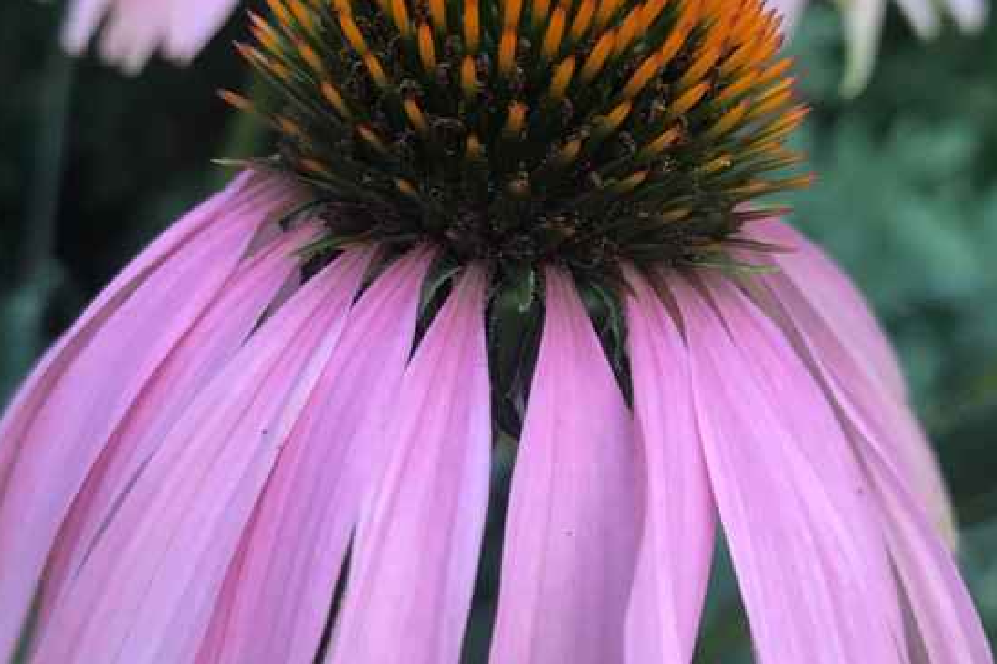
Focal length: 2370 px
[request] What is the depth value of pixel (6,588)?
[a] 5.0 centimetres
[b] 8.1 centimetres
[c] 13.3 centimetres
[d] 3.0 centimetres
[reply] [c]
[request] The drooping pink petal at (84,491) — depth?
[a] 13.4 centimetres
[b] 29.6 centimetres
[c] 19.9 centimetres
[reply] [a]
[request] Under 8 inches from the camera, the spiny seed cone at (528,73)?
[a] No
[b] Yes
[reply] [b]
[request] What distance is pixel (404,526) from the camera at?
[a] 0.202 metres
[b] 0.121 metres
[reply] [b]
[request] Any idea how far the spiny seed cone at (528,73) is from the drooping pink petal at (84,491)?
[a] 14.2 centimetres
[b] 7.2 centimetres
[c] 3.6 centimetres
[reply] [c]
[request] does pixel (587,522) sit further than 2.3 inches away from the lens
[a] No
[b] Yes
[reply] [b]
